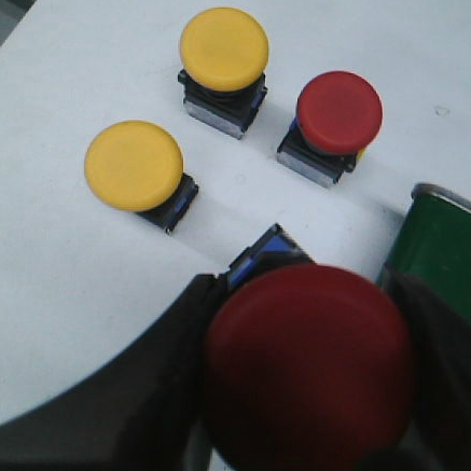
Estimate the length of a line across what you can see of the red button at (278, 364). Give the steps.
Actual size: about 3.8 cm
Edge pixels: (203, 364), (412, 364)
Size in the image = 412 - 203 = 209 px
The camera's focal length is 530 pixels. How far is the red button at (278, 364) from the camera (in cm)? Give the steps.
Depth = focal length * actual size / size in the image = 530 * 3.8 / 209 = 9.6 cm
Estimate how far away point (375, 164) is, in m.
0.307
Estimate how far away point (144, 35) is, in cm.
30.5
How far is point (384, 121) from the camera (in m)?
0.313
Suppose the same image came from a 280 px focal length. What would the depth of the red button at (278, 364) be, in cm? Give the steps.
Depth = focal length * actual size / size in the image = 280 * 3.8 / 209 = 5.1 cm
